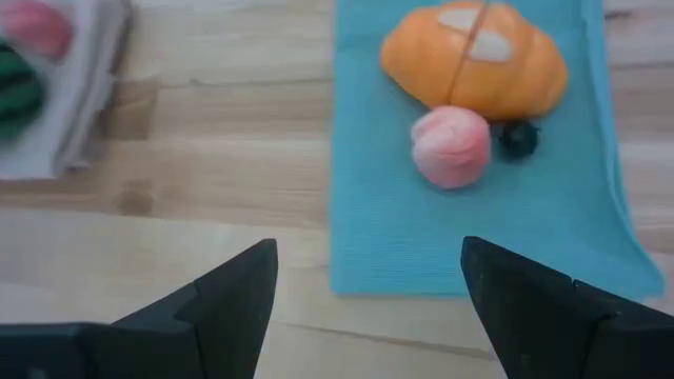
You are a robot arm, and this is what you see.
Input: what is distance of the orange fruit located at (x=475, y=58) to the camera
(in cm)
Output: 11.9 cm.
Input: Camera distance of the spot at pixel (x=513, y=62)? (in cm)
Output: 11.7 cm.
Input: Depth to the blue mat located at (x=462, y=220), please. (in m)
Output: 0.135 m.
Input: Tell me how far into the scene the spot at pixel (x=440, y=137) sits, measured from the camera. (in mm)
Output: 123 mm.
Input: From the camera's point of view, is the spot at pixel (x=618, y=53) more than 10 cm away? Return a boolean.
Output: True
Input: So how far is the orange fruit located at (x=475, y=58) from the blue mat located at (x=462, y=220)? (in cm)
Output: 6.1 cm.
